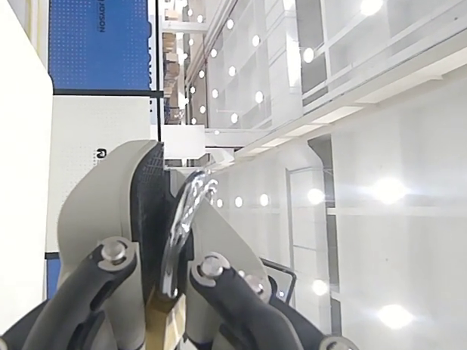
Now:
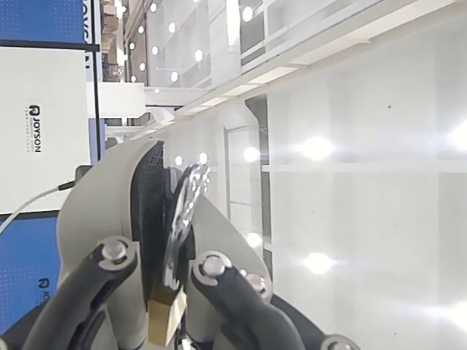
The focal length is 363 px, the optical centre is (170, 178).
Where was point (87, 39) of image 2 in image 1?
[151, 86]
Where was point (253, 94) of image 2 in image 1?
[316, 134]
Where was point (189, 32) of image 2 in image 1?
[249, 75]
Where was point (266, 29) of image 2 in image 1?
[328, 69]
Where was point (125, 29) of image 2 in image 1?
[186, 75]
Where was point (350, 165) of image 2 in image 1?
[427, 208]
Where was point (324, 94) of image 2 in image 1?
[394, 133]
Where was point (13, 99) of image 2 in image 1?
[83, 143]
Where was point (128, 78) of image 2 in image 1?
[188, 121]
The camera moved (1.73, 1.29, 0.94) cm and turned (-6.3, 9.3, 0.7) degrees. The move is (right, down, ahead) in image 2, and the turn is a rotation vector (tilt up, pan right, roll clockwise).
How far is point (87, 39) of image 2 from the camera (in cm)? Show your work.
Match in image 1: (151, 86)
Lens distortion: small
With the camera's turn undone = (151, 86) rotated by (6.3, -9.3, -0.7) degrees = (88, 40)
Disparity in x = 88 - 87 = 1 px, too small to triangulate
Depth ≈ 316.5 cm
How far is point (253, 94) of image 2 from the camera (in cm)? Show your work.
Match in image 1: (316, 134)
Lens distortion: small
With the camera's turn undone = (316, 134) rotated by (6.3, -9.3, -0.7) degrees = (252, 95)
Disparity in x = 252 - 253 = -1 px, too small to triangulate
Depth ≈ 977.9 cm
